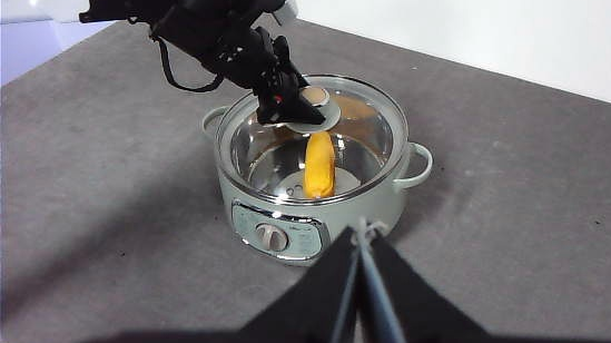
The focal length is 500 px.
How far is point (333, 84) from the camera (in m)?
0.68
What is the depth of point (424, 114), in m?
0.86
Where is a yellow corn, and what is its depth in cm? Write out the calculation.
Location: (319, 150)
Edges: (305, 164), (334, 164)
Apparent span = 334 - 305 = 29 px
Physical span: about 3.8 cm
Distance from the camera = focal length * physical span / apparent span = 500 * 3.8 / 29 = 65.5 cm
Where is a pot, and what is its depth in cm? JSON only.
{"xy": [291, 226], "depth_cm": 55.4}
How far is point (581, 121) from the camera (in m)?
0.85
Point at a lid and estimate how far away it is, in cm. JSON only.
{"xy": [260, 156], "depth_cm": 69.3}
